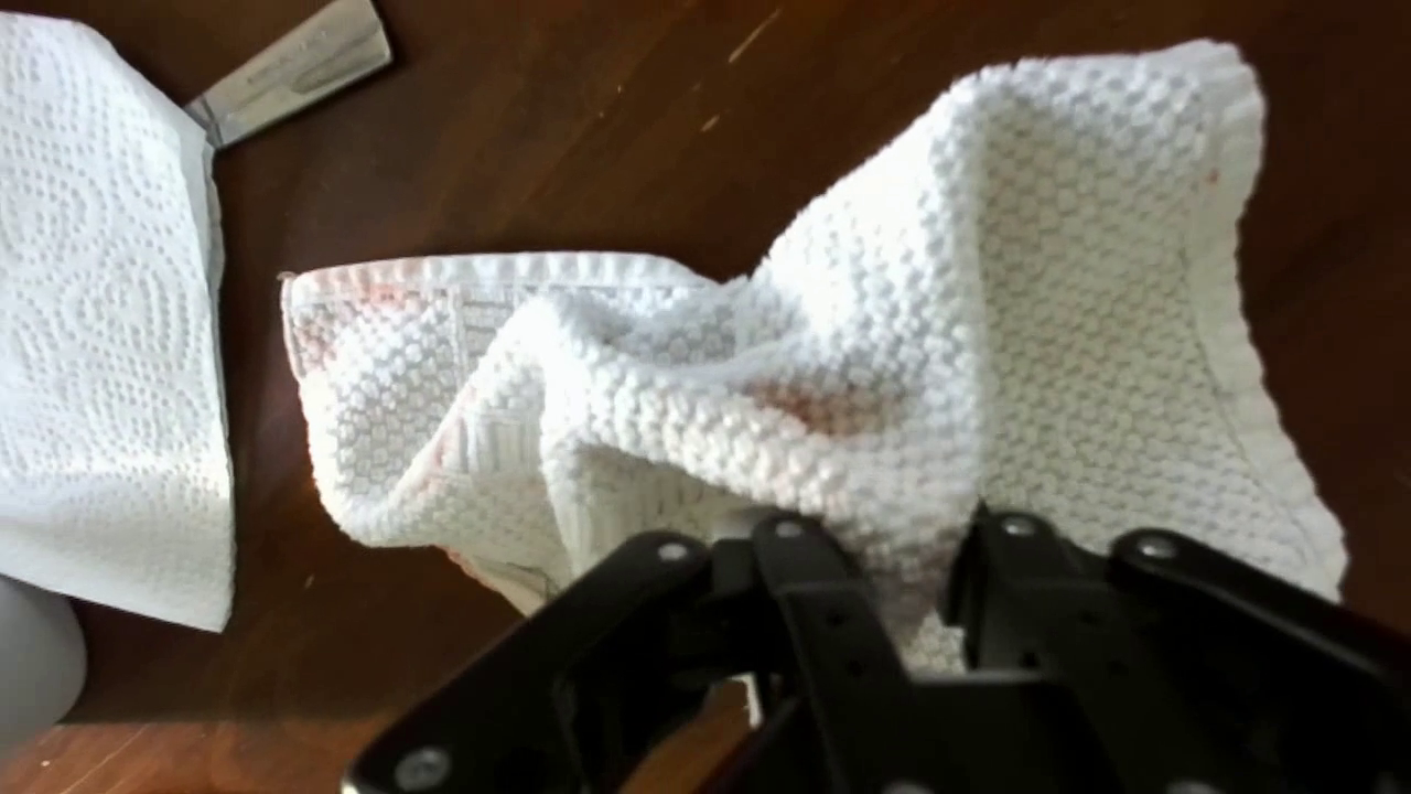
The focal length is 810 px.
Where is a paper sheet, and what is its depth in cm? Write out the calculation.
Location: (100, 332)
Endpoints: (117, 55), (117, 608)
Span in the image = 608 - 55 = 553 px
Physical span ≈ 15.7 cm
Distance from the camera = focal length * physical span / span in the image = 810 * 15.7 / 553 = 23.0 cm
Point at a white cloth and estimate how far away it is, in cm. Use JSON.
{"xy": [860, 369], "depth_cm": 14.1}
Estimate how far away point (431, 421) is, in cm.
20.1
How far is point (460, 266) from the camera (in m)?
0.203
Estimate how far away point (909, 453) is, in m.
0.135
